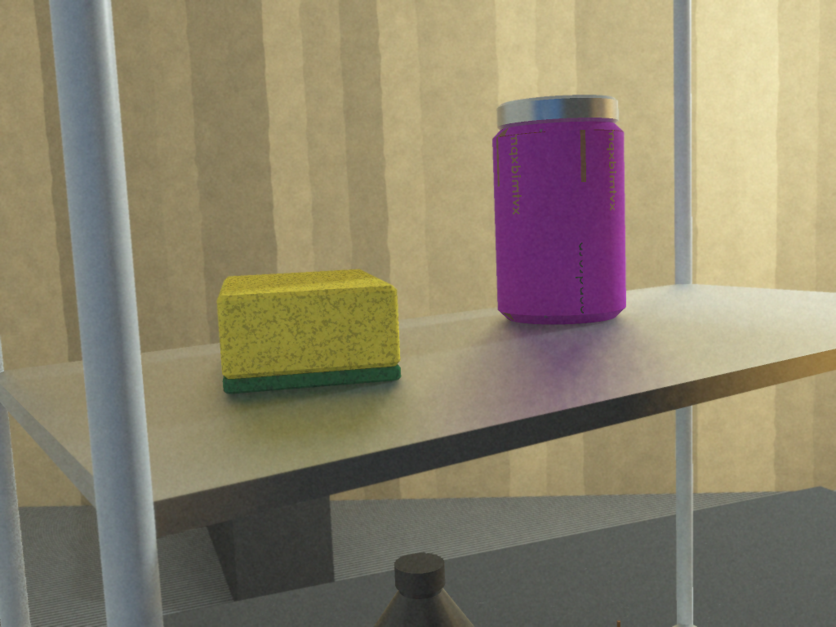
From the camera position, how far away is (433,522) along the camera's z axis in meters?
3.059

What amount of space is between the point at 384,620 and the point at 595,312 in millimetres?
221

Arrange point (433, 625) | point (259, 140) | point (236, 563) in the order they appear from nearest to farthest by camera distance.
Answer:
point (433, 625) → point (236, 563) → point (259, 140)

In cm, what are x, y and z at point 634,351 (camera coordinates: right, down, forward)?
(10.2, 1.8, 40.3)

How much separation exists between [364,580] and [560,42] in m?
2.581

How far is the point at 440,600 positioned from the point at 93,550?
9.031ft

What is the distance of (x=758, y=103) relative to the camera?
304.8 cm

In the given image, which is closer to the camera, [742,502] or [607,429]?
[742,502]

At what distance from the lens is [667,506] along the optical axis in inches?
122.51

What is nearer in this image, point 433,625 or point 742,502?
point 433,625

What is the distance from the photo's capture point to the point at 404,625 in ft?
1.621

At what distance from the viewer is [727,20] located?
9.904ft

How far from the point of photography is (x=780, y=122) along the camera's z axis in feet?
10.011

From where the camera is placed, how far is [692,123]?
3071 mm

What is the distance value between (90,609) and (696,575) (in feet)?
7.000

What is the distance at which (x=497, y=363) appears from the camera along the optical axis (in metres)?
0.388

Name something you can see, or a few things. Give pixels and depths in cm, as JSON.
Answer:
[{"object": "sponge", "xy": [307, 331], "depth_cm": 34.9}]

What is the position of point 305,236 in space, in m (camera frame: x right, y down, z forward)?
(-0.421, -0.290, 3.209)
